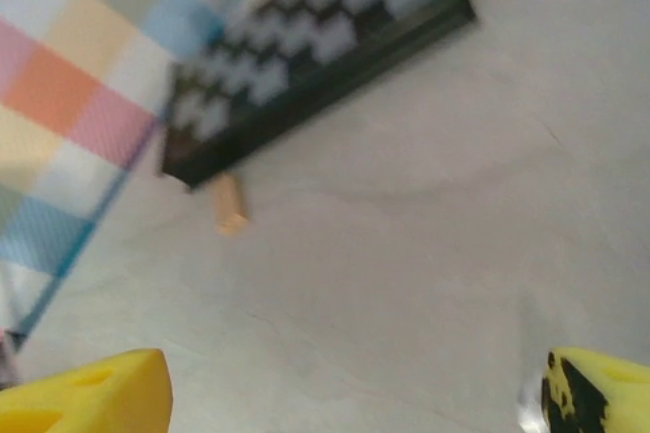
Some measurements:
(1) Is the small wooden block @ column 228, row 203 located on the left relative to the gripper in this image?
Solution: Yes.
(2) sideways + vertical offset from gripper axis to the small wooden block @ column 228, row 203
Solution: Left 11.7 cm and down 17.5 cm.
